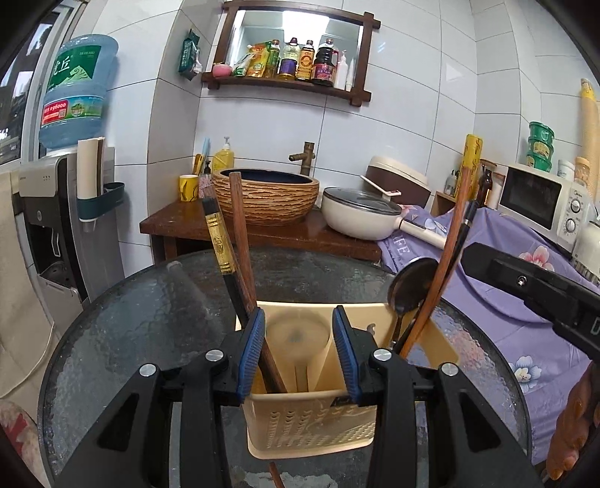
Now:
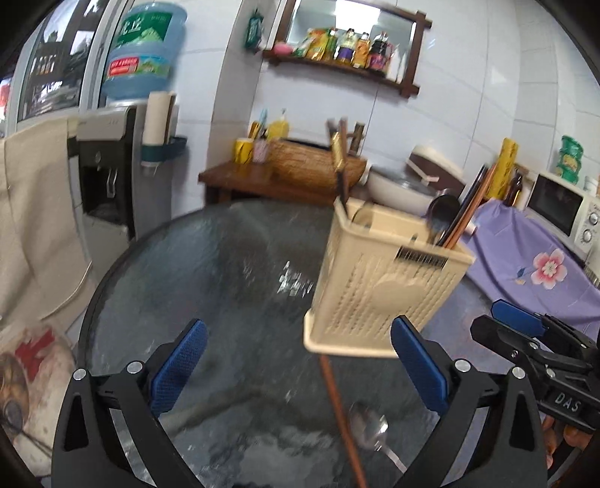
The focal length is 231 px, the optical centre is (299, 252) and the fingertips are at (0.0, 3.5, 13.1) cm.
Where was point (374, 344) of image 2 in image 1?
[333, 444]
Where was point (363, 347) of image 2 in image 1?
[322, 448]
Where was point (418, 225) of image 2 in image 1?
[376, 307]
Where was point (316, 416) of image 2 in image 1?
out of view
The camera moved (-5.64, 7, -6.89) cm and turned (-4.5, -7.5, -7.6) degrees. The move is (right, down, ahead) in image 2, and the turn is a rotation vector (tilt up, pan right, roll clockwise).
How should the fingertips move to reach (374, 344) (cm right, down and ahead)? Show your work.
Match in image 1: (333, 444)
Lens distortion: too large to triangulate
Estimated depth ≈ 24.2 cm
Right of the camera ≈ 8.7 cm
Down from the camera ≈ 10.7 cm
Offset = (right, down, depth) - fingertips = (8.7, 10.7, 24.2) - (0.0, 3.5, 13.1) = (8.7, 7.2, 11.1) cm
Between the fingers? no
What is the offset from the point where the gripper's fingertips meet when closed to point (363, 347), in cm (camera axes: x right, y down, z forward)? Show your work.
Match in image 1: (322, 448)
Lens distortion: too large to triangulate
Estimated depth ≈ 24.6 cm
Right of the camera ≈ 7.5 cm
Down from the camera ≈ 11.1 cm
Offset = (right, down, depth) - fingertips = (7.5, 11.1, 24.6) - (0.0, 3.5, 13.1) = (7.5, 7.6, 11.5) cm
Between the fingers? no
